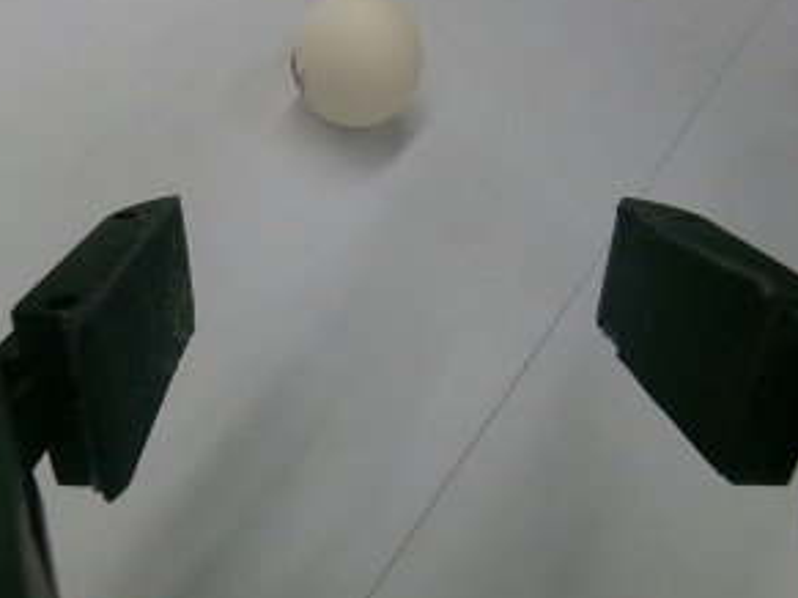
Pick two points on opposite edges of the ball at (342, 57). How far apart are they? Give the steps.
True span ≈ 3.8 cm
Edge pixels: (292, 57), (423, 57)
Apparent span = 423 - 292 = 131 px
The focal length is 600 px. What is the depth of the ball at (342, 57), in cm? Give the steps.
Distance from the camera = focal length · true span / apparent span = 600 · 3.8 / 131 = 17.4 cm
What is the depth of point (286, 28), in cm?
21.2
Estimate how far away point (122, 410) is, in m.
0.083
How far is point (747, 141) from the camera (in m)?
0.217
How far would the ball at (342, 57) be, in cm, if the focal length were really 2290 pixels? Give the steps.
Distance from the camera = focal length · true span / apparent span = 2290 · 3.8 / 131 = 66.4 cm
